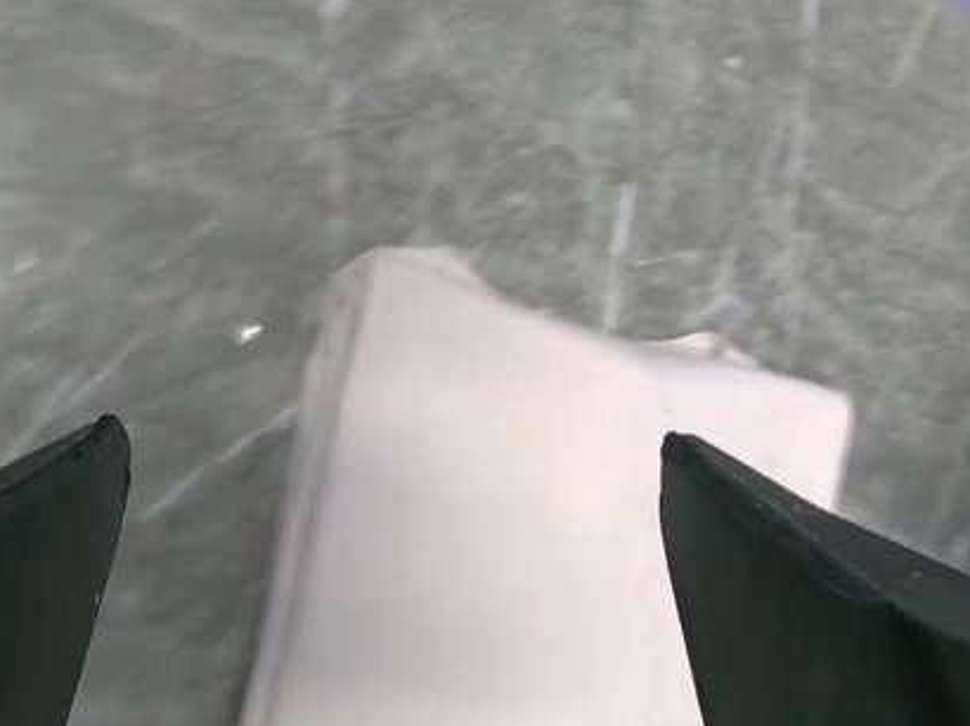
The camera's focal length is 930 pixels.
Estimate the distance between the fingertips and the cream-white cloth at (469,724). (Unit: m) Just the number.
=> 0.210
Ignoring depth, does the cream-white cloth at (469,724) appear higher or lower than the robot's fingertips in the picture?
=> lower
